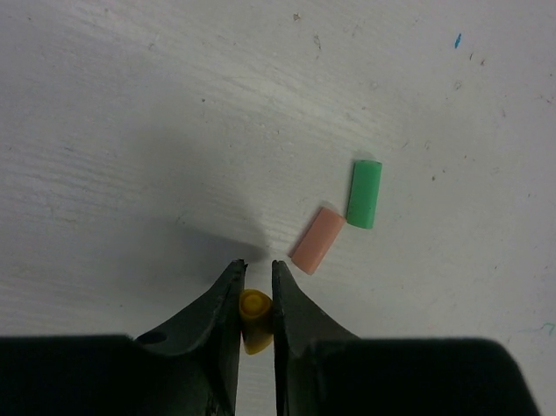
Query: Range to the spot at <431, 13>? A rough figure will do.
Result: Roughly 15 cm from the viewpoint.
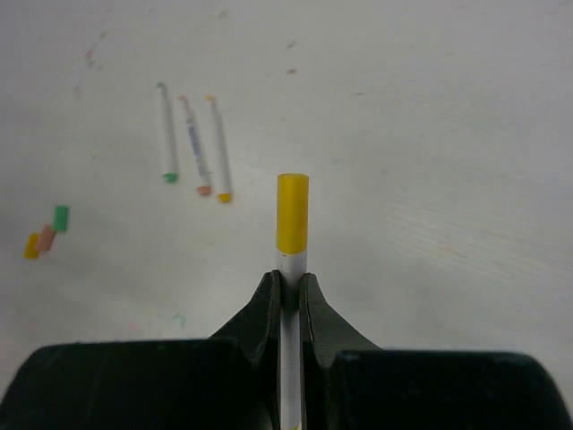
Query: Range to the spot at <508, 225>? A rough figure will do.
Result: Roughly 27 cm from the viewpoint.
